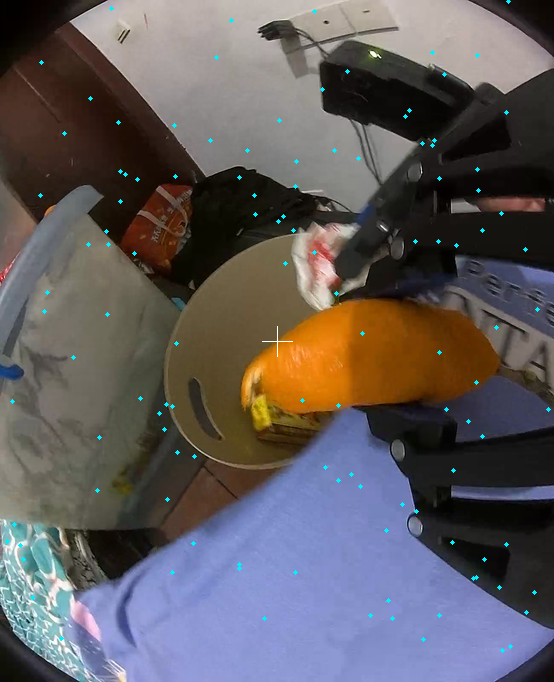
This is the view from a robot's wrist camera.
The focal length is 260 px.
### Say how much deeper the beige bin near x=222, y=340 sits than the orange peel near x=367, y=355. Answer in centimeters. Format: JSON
{"estimate_cm": 19.9}

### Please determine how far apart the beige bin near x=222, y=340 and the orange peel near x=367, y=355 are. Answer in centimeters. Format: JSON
{"estimate_cm": 22.4}

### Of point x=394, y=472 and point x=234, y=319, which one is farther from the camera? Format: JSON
{"estimate": "point x=234, y=319"}

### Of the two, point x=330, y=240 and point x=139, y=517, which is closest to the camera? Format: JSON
{"estimate": "point x=330, y=240"}

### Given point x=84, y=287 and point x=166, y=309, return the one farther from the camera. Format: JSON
{"estimate": "point x=166, y=309"}

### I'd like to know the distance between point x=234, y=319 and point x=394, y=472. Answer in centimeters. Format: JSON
{"estimate_cm": 23.9}

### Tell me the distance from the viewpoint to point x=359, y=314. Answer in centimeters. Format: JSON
{"estimate_cm": 9.5}

